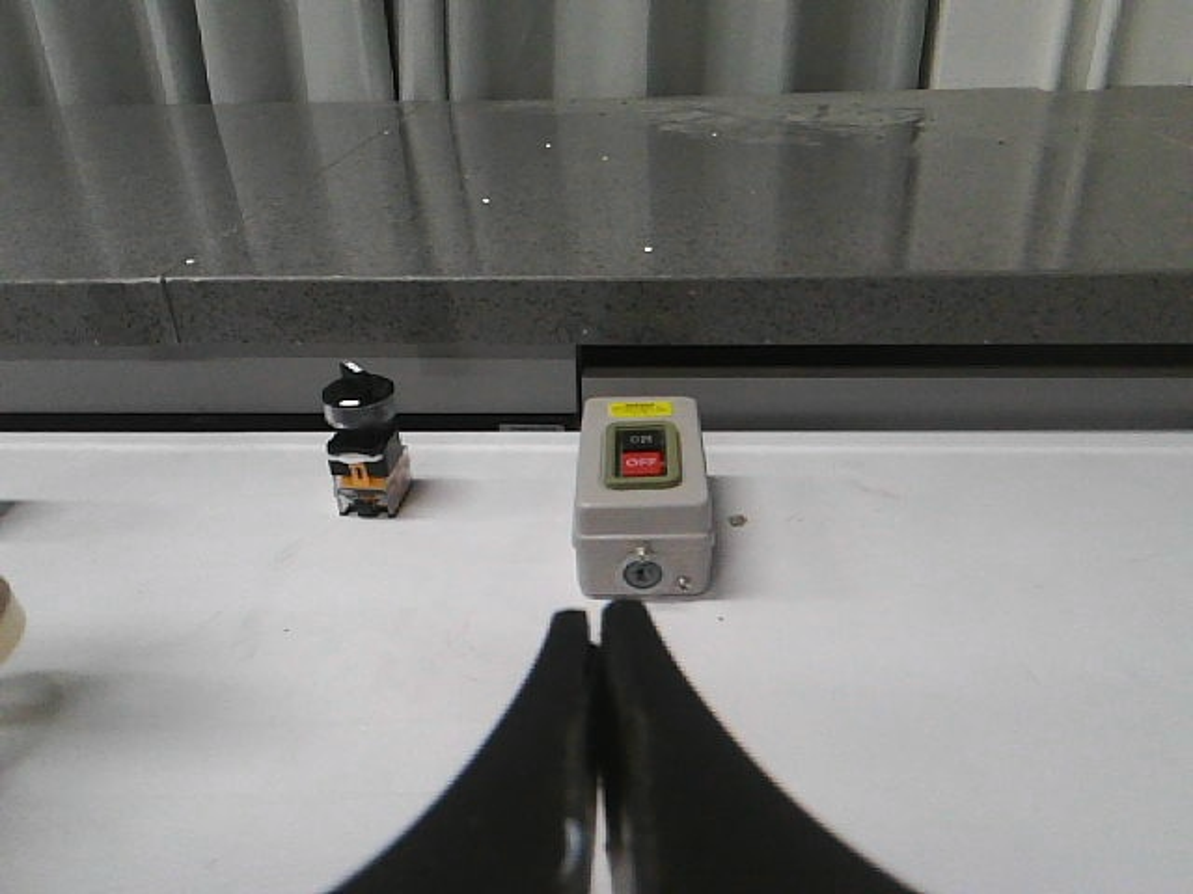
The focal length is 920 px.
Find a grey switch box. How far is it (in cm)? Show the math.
Position in the image: (644, 503)
Edges: (575, 498), (709, 495)
Size in the image = √((709 - 575)² + (498 - 495)²) = 134 px
Physical size ≈ 5.5 cm
Distance = focal length × physical size / size in the image = 920 × 5.5 / 134 = 37.8 cm
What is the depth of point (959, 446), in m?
0.506
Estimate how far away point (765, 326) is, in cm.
48.6
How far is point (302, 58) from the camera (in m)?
1.039
